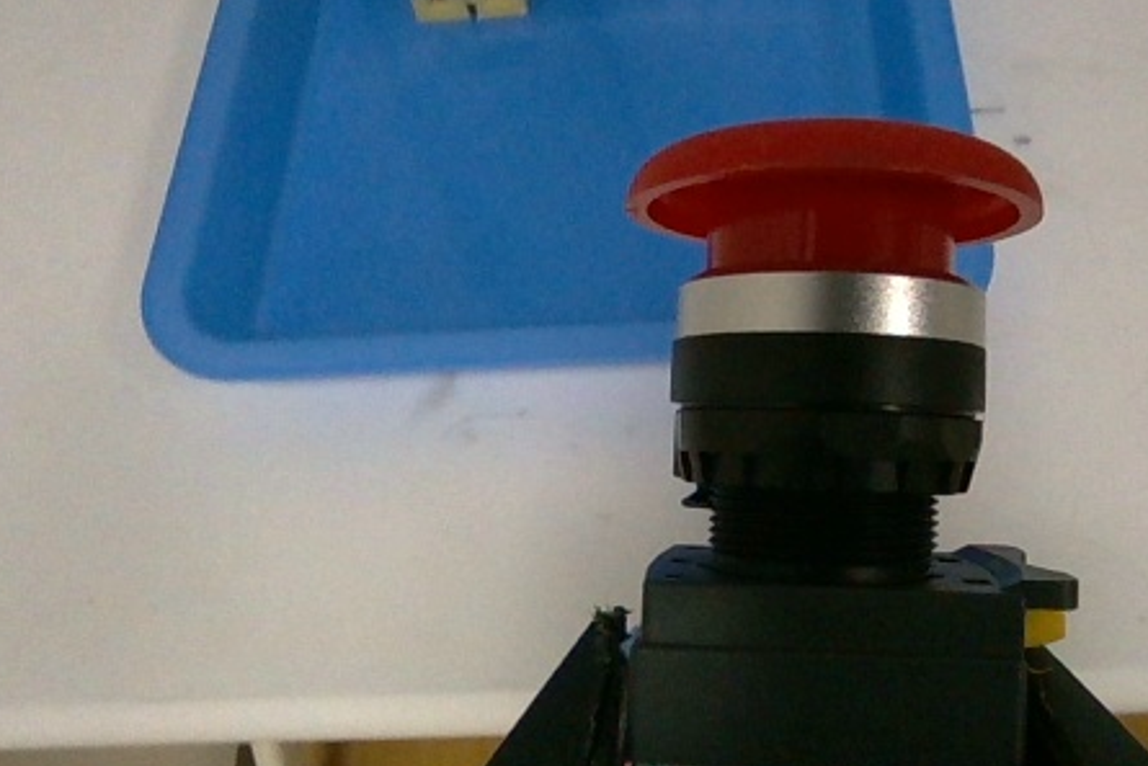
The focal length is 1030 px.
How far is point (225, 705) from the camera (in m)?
0.297
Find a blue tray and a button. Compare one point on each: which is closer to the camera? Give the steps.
Blue tray: pixel (393, 210), depth ≈ 36.8 cm
Button: pixel (831, 326), depth ≈ 8.0 cm
Comparison: 8.0 < 36.8
Closer to the camera: button
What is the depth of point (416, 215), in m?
0.366
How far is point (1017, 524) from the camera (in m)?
0.306
